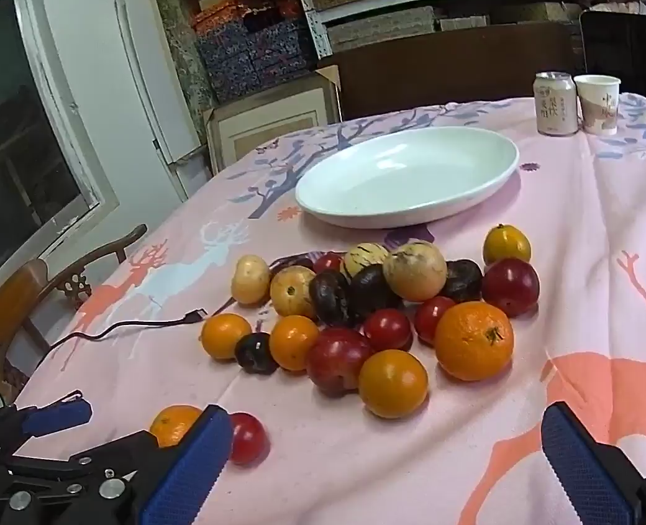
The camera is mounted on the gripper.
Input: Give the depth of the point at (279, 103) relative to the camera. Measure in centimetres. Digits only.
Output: 141.7
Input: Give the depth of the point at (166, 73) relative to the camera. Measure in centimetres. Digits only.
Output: 143.9
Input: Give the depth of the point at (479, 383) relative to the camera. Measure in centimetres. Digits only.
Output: 19.7
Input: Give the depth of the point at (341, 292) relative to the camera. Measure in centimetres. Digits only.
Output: 26.6
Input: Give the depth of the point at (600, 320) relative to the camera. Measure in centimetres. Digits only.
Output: 19.0
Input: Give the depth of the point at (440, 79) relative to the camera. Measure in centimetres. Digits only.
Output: 115.4
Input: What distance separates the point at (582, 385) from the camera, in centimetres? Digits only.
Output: 15.9
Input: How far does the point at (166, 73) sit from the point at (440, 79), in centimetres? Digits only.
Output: 114.1
